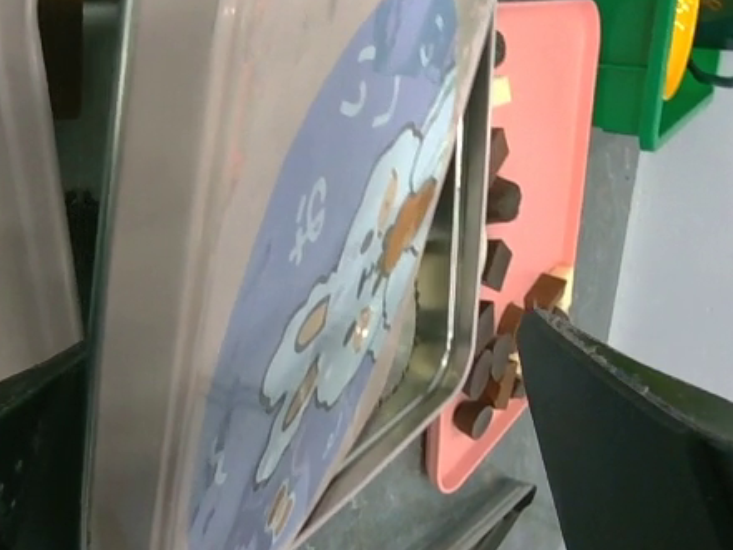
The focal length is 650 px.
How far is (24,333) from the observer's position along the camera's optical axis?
0.13 meters

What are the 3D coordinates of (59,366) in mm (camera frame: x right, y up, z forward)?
(-51, -15, 107)

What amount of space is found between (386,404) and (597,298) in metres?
0.49

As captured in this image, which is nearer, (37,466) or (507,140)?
(37,466)

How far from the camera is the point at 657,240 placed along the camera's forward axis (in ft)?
2.49

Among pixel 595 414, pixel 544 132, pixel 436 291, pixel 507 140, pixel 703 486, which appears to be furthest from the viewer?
pixel 544 132

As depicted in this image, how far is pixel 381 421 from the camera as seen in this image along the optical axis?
27.0 centimetres

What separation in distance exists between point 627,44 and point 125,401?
474mm

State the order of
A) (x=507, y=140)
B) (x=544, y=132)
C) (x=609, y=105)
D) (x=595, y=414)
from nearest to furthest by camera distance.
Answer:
(x=595, y=414) → (x=507, y=140) → (x=544, y=132) → (x=609, y=105)

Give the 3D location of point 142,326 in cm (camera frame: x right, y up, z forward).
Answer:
(-3.2, -0.7, 9.0)

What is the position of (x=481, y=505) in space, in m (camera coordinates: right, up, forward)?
(0.092, -0.186, 0.539)

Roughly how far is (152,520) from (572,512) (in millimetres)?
73

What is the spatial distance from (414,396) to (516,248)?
20.8 cm

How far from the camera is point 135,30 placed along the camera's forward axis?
0.256ft

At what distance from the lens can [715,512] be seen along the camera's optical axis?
76 millimetres

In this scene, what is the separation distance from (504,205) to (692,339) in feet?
1.62

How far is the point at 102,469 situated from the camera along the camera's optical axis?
97mm

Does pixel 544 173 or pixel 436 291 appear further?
pixel 544 173

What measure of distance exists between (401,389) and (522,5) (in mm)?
229

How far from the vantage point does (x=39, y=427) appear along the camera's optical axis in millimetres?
93

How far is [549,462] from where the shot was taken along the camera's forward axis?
0.442 feet

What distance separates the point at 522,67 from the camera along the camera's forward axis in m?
0.40
